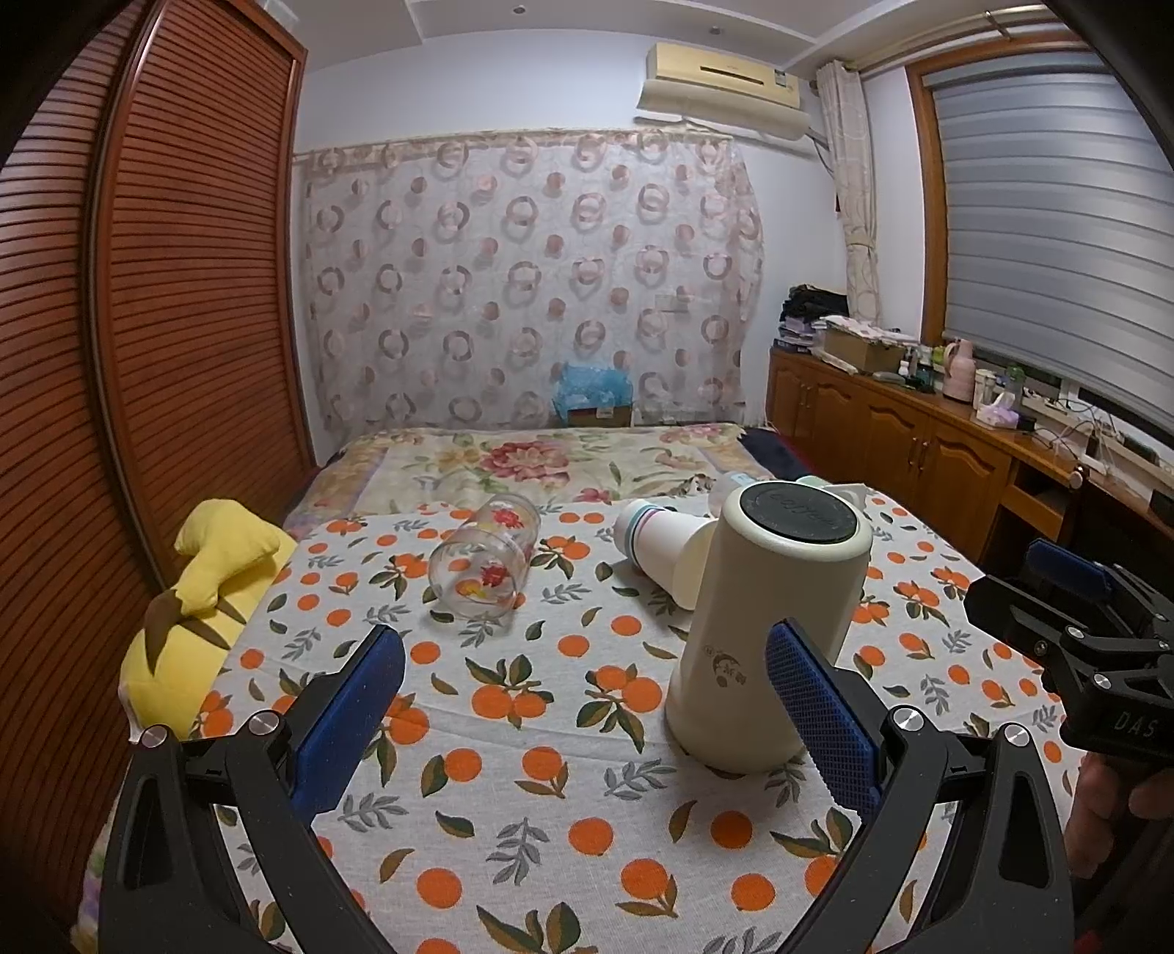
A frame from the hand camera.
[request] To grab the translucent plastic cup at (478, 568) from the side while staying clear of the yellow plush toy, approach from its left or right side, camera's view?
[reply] Right.
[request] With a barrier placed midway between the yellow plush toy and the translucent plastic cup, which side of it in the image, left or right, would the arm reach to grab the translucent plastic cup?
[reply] Right.
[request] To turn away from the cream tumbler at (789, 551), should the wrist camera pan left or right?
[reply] Left.
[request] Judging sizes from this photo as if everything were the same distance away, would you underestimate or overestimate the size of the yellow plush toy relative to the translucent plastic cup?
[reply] Underestimate.
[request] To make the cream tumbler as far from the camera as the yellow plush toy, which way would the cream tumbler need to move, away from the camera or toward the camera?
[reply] Away from the camera.
